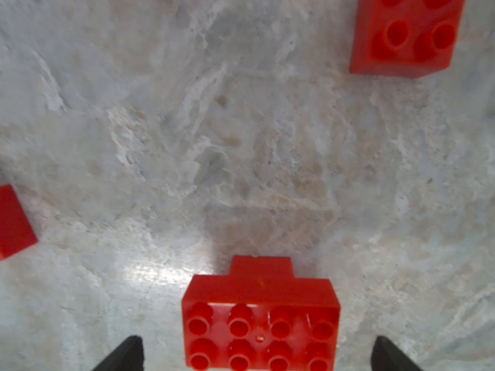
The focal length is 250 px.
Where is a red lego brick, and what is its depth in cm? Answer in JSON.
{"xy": [260, 319], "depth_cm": 10.0}
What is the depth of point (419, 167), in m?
0.122
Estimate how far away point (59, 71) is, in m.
0.115
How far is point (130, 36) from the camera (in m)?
0.110
